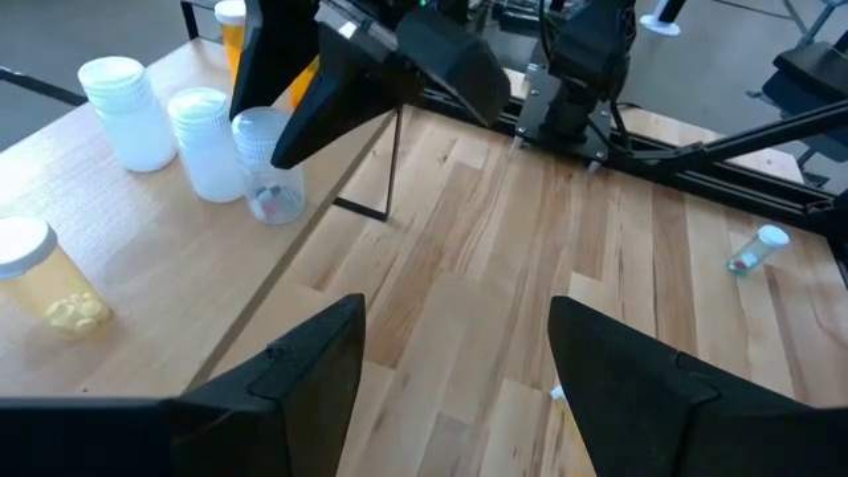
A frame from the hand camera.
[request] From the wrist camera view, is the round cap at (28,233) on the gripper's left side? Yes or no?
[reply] Yes.
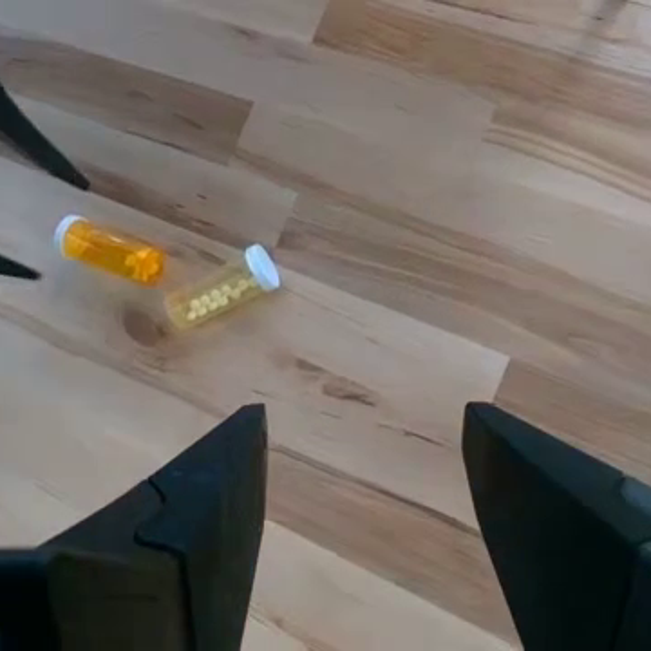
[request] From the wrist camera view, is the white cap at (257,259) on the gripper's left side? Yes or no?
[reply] Yes.
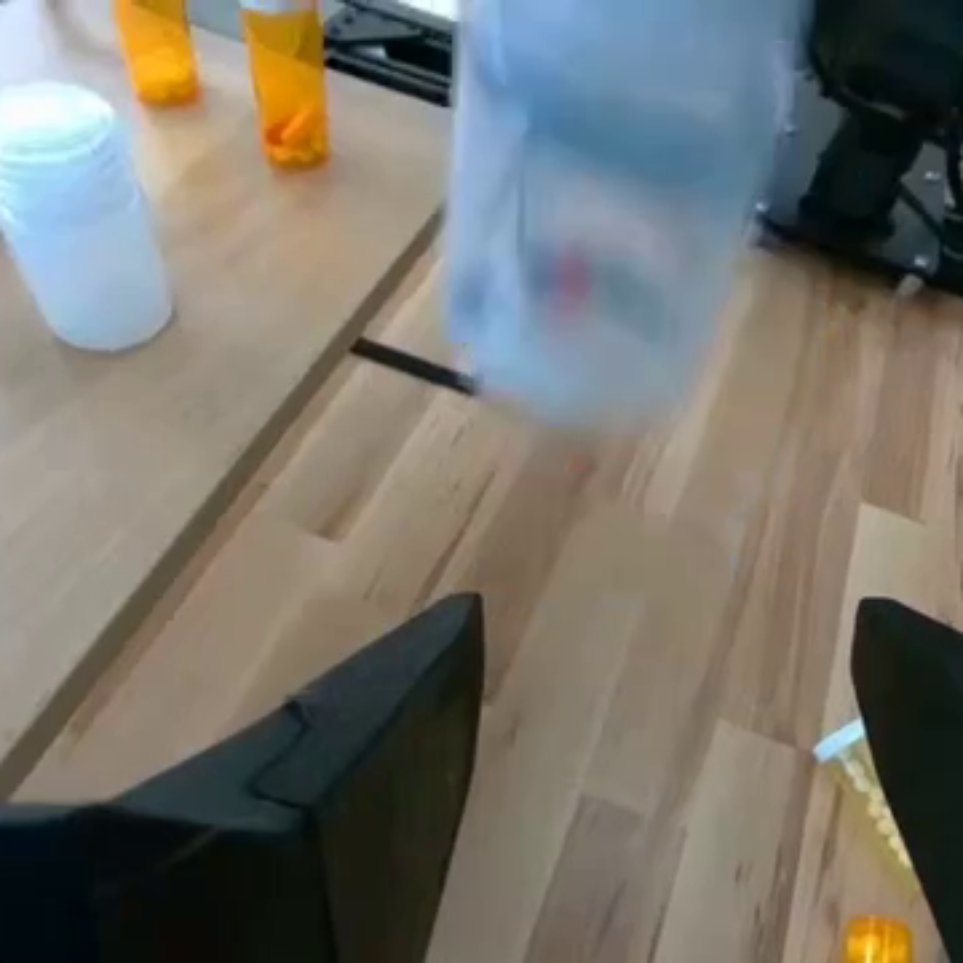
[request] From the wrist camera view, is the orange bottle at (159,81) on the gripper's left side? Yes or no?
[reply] Yes.
